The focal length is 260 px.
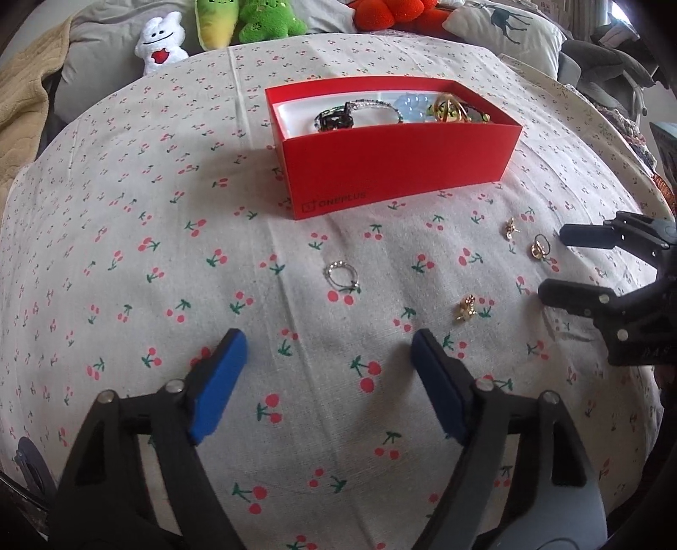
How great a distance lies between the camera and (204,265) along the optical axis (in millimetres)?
132

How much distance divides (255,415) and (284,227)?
0.102m

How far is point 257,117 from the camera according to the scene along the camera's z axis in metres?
0.221

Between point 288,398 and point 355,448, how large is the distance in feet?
0.115

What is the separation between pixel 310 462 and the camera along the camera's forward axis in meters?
0.082

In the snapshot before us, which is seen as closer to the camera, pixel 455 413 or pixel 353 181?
pixel 455 413

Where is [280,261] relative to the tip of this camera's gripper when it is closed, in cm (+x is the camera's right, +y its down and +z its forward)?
(-2.4, -3.8, 0.5)

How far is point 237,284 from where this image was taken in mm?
127

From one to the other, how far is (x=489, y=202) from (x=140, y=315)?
0.238m

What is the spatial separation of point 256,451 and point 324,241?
112mm

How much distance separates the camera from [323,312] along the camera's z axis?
0.121 meters

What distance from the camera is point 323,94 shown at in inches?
6.79

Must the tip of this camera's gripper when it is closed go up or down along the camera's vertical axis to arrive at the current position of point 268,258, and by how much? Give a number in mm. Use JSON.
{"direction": "up", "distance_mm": 39}

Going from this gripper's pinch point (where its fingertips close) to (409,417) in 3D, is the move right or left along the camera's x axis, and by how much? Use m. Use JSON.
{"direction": "right", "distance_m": 0.035}

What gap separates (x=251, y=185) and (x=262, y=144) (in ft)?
0.177

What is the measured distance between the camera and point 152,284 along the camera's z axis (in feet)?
0.409

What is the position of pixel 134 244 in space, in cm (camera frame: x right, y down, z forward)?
(-12.9, -1.5, 14.0)

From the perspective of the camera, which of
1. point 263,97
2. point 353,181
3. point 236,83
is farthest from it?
point 236,83

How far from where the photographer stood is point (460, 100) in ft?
0.587

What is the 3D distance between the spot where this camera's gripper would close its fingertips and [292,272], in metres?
0.037

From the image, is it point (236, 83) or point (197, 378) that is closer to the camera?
point (197, 378)

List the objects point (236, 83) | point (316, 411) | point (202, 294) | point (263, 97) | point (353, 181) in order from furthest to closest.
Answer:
point (236, 83), point (263, 97), point (353, 181), point (202, 294), point (316, 411)

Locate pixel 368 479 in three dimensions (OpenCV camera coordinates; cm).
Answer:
(1.6, 8.4, 7.6)

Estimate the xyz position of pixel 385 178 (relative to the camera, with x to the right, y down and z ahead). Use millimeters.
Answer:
(35, -53, 149)

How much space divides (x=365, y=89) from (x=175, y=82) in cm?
30.6

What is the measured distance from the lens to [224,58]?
0.950 ft

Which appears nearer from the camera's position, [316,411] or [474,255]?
[316,411]
